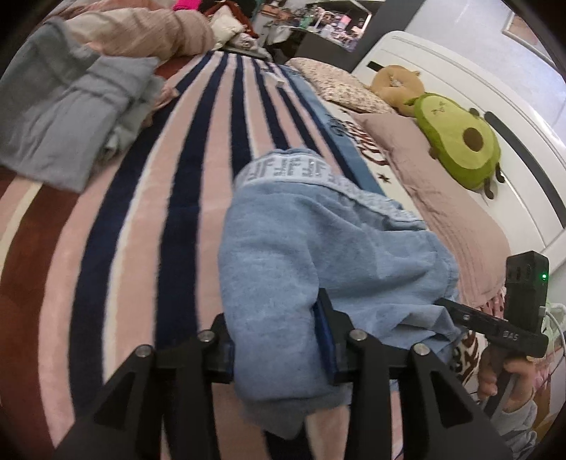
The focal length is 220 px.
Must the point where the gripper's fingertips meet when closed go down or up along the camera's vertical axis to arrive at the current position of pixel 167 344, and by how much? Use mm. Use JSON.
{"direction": "down", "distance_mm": 39}

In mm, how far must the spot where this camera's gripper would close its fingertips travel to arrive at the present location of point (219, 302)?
56

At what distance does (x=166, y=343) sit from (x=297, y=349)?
0.103 metres

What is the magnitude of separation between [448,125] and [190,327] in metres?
0.815

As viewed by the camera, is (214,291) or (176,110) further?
(176,110)

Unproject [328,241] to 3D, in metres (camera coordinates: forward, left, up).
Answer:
(0.127, -0.029, -0.002)

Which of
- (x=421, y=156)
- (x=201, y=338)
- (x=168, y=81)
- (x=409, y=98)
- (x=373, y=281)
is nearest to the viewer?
(x=201, y=338)

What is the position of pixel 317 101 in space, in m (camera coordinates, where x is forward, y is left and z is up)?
(0.624, -0.123, 0.463)

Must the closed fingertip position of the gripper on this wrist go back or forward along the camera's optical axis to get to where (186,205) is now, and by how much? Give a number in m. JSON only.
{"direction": "forward", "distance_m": 0.067}

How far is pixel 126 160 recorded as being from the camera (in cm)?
19.7

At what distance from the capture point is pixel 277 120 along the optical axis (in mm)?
410

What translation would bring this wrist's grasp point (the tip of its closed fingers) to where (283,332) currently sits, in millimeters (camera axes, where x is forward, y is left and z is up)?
(-55, -1, -1)

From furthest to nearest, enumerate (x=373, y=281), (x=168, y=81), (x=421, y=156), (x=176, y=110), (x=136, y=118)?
(x=421, y=156)
(x=168, y=81)
(x=176, y=110)
(x=136, y=118)
(x=373, y=281)

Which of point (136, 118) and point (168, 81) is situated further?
point (168, 81)

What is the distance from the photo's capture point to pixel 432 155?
1.674 ft

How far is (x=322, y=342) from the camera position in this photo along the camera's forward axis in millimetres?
78

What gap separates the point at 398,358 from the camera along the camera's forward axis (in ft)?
0.206

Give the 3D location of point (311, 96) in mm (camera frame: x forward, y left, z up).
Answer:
(645, -110, 501)

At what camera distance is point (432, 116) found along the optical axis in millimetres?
505

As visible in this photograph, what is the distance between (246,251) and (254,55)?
1.868 meters

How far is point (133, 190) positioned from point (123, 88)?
5.36 inches

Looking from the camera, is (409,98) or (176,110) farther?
(409,98)

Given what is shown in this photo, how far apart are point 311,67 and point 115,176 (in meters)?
1.092

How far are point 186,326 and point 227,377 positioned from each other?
91mm

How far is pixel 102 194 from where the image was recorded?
0.525 feet

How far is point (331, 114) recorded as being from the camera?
58.3 centimetres

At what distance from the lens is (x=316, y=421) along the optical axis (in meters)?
0.123
